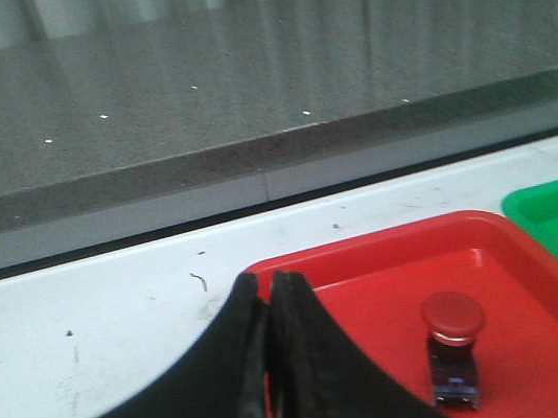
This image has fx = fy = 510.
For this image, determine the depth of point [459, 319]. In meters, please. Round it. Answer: 0.32 m
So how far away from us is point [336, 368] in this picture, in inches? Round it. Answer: 3 in
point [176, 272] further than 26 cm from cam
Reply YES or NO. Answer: YES
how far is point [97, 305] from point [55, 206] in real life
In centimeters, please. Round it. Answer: 11 cm
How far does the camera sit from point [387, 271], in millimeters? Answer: 475 mm
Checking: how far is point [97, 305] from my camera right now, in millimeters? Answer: 494 mm
